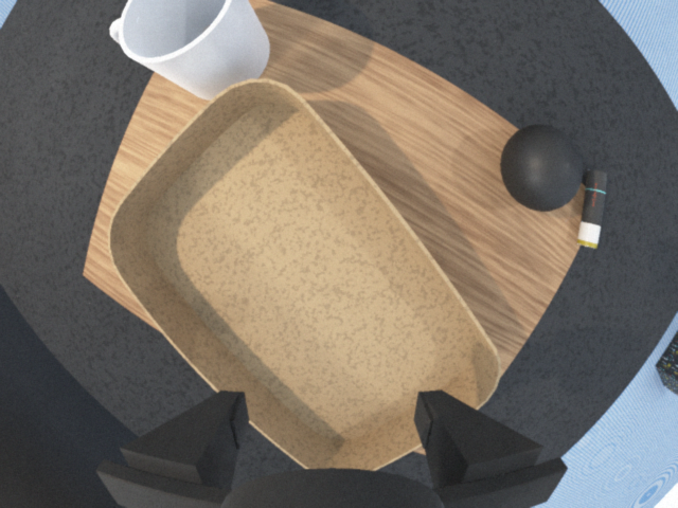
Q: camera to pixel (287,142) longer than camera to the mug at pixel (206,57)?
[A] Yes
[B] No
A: [A]
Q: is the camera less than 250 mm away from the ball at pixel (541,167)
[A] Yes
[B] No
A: [A]
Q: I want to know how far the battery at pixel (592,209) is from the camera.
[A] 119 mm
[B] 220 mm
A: [B]
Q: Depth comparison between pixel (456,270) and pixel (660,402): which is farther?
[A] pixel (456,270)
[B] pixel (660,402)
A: [B]
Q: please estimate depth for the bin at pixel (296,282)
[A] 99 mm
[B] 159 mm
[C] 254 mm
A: [C]
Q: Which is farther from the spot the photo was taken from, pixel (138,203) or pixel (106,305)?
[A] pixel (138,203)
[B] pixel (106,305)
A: [B]
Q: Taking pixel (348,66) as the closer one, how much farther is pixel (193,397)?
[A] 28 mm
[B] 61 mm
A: [B]
